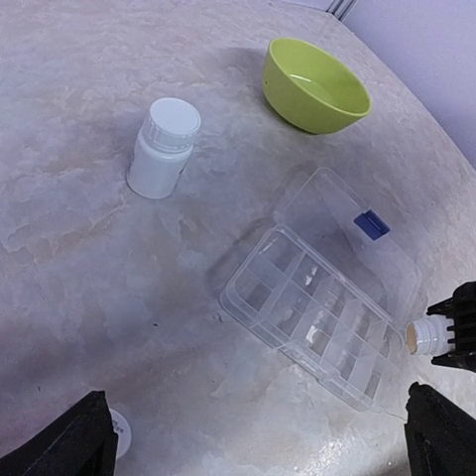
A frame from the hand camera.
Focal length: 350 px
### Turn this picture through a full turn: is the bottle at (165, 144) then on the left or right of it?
left

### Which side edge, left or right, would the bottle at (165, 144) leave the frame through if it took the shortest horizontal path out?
left

